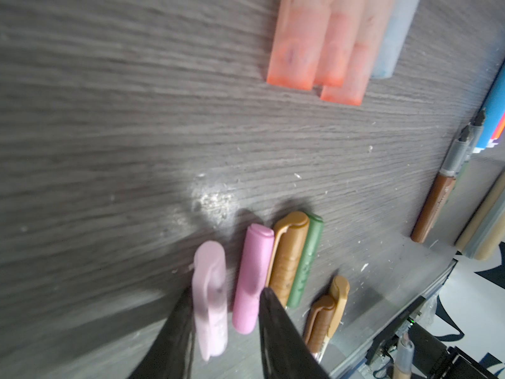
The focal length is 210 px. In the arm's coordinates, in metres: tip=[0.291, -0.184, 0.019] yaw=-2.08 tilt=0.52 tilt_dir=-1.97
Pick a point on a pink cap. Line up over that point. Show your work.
Pink cap: pixel (259, 240)
Spot straight below the gripper: (223, 303)
Error right in the image ≈ 0.018 m
Error up in the image ≈ 0.025 m
Image right, in the arm's axes = (cos(yaw), sin(yaw)) = (cos(-2.08), sin(-2.08)) = (-0.487, -0.873)
Image up, in the arm's axes = (-sin(yaw), cos(yaw)) = (0.873, -0.487)
Move = error right × image right + error up × image up = 0.018 × (-0.487, -0.873) + 0.025 × (0.873, -0.487) = (0.013, -0.028) m
Target = tip + move = (0.291, -0.184) + (0.013, -0.028) = (0.304, -0.212) m
Length of the move = √(0.013² + (-0.028)²) = 0.031 m
Lined up to begin with (within 0.02 m)? 0.031 ≥ 0.02, so no
